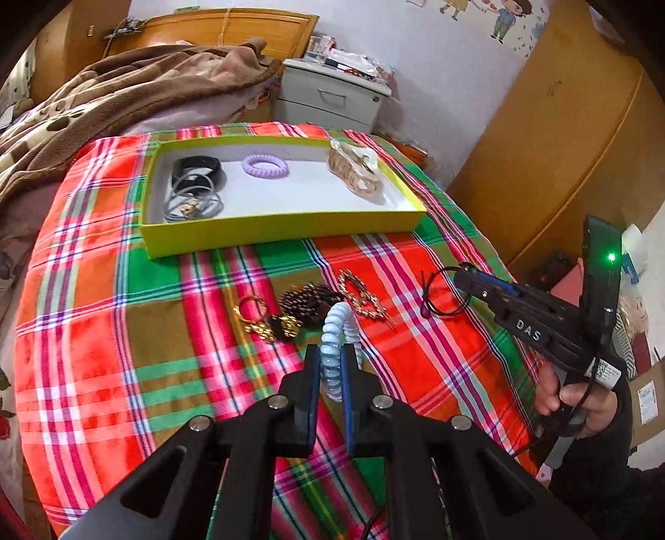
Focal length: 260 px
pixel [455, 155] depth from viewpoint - 120.7 centimeters
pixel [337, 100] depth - 74.9 centimeters
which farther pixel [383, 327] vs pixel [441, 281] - pixel [441, 281]
